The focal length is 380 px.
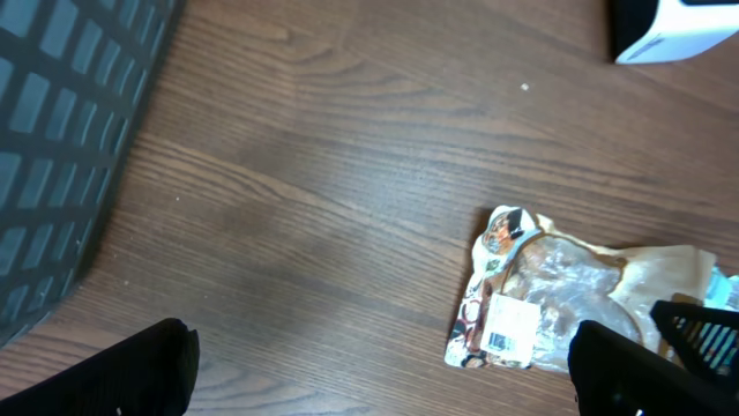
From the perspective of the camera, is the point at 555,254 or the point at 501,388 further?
the point at 501,388

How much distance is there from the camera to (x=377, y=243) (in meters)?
0.329

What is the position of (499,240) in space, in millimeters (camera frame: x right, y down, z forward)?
(113, 28, 330)

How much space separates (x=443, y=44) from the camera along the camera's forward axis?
0.336 metres

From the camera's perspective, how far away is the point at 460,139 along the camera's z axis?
0.339 metres

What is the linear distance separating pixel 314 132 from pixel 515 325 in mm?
236

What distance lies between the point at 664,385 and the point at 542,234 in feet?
0.924

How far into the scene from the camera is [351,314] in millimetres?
326

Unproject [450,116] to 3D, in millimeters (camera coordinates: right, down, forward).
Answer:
(71, -83, 337)

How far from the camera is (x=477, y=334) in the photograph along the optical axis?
326mm

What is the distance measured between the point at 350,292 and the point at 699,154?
14.69 inches

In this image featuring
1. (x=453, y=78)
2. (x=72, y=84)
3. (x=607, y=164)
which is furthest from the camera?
(x=607, y=164)

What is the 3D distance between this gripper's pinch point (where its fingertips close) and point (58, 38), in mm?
191

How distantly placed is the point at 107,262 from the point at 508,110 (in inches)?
14.43

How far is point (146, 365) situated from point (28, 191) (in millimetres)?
162

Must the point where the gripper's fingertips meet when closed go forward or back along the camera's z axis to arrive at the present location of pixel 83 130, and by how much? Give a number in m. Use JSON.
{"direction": "forward", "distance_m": 0.112}

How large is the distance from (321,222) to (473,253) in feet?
0.444

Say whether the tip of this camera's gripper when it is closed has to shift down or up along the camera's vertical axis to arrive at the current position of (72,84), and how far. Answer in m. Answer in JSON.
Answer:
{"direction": "up", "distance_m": 0.095}

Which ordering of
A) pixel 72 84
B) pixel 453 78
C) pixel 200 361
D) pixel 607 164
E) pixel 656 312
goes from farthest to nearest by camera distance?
pixel 607 164, pixel 453 78, pixel 200 361, pixel 656 312, pixel 72 84

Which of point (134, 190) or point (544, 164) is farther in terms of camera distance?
point (544, 164)

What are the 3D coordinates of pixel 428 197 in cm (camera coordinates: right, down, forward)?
(5.1, -1.1, 33.5)

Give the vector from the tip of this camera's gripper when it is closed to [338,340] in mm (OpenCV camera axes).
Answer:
(-27, 80, 230)

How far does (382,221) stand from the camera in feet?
1.080

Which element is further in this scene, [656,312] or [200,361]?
[200,361]

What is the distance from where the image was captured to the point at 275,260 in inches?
12.47

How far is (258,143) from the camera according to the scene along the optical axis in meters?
0.314

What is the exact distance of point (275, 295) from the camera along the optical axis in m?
0.317
